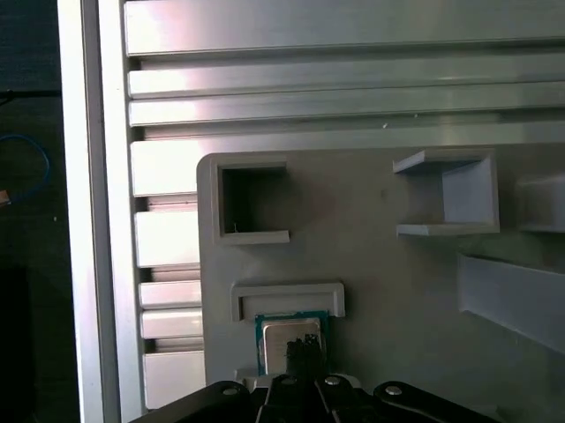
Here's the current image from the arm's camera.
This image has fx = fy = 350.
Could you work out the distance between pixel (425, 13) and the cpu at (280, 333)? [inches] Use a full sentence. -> distance from pixel (425, 13) to the cpu at (280, 333) is roughly 7.7 in
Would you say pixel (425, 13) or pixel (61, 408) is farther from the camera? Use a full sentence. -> When pixel (425, 13) and pixel (61, 408) are compared by camera distance, the farther is pixel (61, 408).
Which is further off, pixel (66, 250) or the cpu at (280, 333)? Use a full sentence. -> Between the cpu at (280, 333) and pixel (66, 250), the one that lies farther from the camera is pixel (66, 250).
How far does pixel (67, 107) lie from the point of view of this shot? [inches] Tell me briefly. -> The camera is separated from pixel (67, 107) by 7.6 in.
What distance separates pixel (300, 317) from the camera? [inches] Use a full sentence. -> Relative to the camera, pixel (300, 317) sits at a depth of 7.0 in.
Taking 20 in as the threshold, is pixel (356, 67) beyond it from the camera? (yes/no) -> no
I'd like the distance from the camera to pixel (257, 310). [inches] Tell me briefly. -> Pixel (257, 310) has a depth from the camera of 7.1 in.
